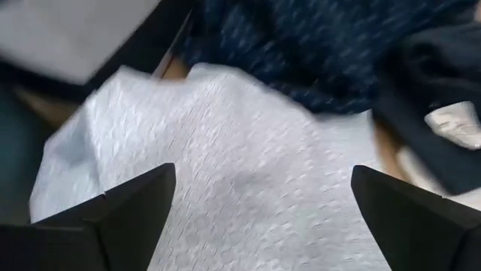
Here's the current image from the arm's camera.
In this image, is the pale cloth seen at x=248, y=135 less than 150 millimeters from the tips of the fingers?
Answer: Yes
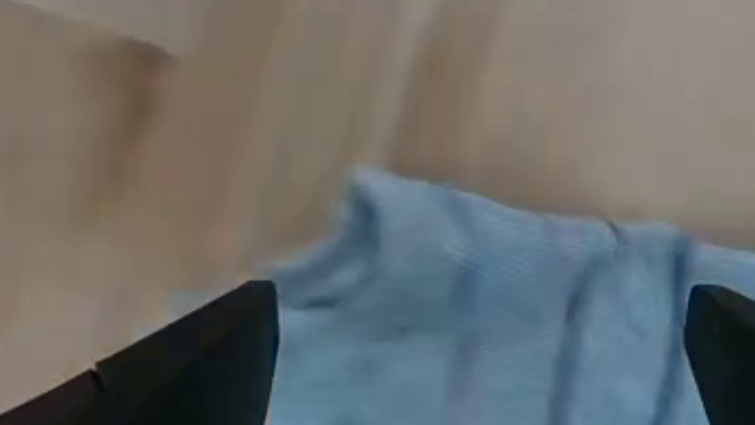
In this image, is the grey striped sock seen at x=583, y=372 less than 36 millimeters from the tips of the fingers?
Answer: No
